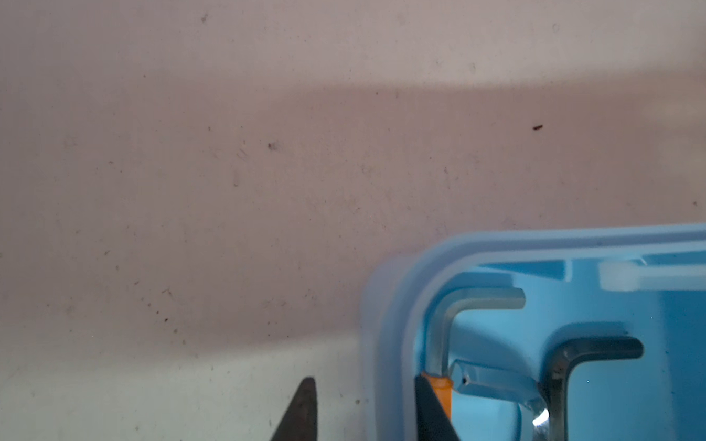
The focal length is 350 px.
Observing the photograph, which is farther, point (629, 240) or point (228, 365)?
point (228, 365)

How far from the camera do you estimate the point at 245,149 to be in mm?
141

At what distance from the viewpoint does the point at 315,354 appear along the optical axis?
14.1 cm

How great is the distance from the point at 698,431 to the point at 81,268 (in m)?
0.259

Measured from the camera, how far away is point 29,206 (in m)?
0.129

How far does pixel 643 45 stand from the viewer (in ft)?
0.563

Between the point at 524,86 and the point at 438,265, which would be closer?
the point at 438,265

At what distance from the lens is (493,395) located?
14.2 cm

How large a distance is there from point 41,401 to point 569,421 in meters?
0.205

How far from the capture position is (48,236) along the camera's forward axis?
0.129 metres

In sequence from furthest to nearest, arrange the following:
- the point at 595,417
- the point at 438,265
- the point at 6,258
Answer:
1. the point at 595,417
2. the point at 6,258
3. the point at 438,265

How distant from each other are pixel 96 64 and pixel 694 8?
28.7 centimetres

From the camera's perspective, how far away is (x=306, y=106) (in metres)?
0.145

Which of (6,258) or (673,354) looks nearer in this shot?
(6,258)

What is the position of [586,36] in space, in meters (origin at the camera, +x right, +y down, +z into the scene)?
(0.115, -0.085, 0.167)

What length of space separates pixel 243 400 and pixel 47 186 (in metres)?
0.103

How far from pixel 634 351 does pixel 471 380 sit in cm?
7.8

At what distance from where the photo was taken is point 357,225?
14.6 cm

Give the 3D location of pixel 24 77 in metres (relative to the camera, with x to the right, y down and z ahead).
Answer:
(-0.122, -0.050, 0.130)

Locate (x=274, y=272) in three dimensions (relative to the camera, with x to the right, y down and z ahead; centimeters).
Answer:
(-3.1, 1.9, 14.0)

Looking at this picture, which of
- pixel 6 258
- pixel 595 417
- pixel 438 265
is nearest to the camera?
pixel 438 265

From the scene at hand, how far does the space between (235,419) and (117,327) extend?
0.054m

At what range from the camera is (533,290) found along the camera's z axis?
6.08 inches
